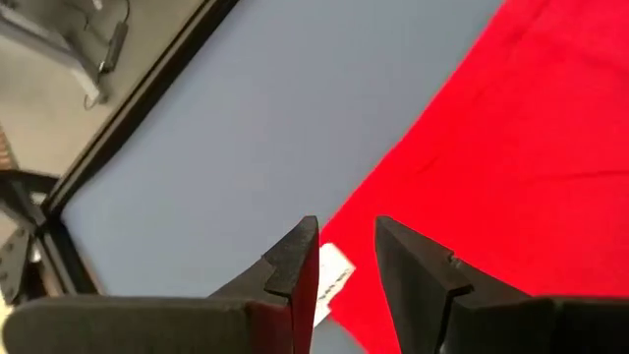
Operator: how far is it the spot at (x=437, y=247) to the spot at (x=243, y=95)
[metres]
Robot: around 0.248 metres
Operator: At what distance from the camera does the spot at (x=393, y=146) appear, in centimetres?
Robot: around 23.0 centimetres
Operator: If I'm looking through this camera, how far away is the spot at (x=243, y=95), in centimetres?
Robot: around 28.7 centimetres
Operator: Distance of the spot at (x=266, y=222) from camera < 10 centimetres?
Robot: no
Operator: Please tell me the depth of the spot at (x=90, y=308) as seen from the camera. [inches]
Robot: around 1.4 inches
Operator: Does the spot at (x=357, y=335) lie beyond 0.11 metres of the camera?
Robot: yes
